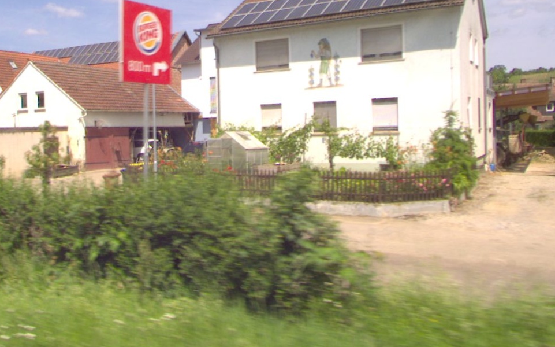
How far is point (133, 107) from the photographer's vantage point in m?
34.7

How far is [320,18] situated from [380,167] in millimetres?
6505

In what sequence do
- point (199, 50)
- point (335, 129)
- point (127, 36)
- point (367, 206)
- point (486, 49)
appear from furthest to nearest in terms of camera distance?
point (199, 50)
point (486, 49)
point (335, 129)
point (367, 206)
point (127, 36)

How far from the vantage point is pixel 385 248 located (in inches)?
463

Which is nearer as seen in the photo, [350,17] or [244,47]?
[350,17]

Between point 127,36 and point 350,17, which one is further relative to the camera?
point 350,17

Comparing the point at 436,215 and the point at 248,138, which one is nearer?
the point at 436,215

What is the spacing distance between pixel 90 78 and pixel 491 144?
23.9m

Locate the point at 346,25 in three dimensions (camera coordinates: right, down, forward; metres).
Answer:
(2.81, -5.99, 24.37)

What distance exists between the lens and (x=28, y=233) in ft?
24.0

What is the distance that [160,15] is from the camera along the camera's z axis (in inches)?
293

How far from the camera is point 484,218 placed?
15937 mm

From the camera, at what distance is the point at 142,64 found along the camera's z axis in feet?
23.6

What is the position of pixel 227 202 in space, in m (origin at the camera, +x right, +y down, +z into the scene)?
(-0.52, 0.28, 5.81)

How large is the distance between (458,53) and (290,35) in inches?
270

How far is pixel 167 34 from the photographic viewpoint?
7.63m

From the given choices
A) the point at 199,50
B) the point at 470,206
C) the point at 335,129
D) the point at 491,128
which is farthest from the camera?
the point at 199,50

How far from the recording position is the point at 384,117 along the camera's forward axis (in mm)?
24153

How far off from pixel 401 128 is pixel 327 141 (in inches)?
114

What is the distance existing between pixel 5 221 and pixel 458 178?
13.2 m

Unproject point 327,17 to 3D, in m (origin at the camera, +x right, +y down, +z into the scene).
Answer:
(2.05, -6.40, 24.46)

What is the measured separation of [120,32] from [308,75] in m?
18.9

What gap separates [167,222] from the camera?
5.64 m
